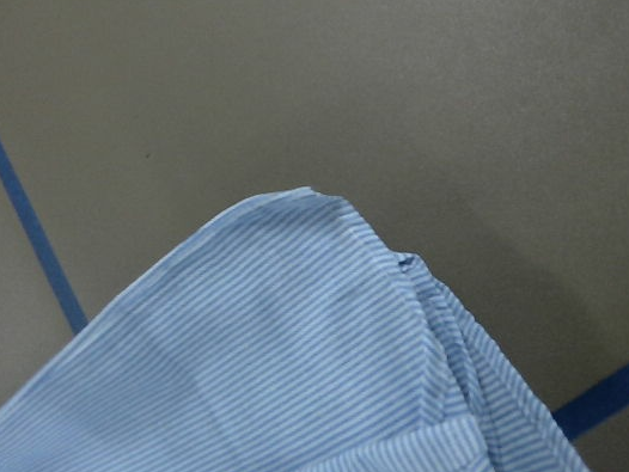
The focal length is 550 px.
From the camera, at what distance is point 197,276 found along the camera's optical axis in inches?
8.31

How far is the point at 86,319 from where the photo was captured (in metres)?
0.26

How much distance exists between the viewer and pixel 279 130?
23.0 cm

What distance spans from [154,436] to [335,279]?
98 millimetres

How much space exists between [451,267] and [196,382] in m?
0.11

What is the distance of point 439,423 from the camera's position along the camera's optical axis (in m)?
0.17

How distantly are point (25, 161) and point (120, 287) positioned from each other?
9.4cm

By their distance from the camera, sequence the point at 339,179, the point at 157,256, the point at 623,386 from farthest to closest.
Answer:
1. the point at 157,256
2. the point at 339,179
3. the point at 623,386

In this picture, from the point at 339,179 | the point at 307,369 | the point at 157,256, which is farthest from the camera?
the point at 157,256

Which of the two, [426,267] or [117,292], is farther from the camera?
[117,292]

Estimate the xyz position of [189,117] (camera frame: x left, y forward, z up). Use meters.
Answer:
(0.056, 0.251, 0.053)

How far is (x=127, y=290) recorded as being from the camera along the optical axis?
0.710 ft

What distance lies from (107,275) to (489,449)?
182 millimetres

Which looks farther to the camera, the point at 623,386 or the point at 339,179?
the point at 339,179

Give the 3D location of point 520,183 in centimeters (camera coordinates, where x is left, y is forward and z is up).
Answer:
(-7.1, 18.7, 1.8)

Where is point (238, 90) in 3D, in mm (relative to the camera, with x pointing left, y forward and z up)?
(33, 241, 63)

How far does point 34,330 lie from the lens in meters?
0.28

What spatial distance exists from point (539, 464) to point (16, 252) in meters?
0.26

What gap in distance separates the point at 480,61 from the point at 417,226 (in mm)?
64

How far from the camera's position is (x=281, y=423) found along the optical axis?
19.7 centimetres

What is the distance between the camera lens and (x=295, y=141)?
226mm

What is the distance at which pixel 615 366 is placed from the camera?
0.17 metres
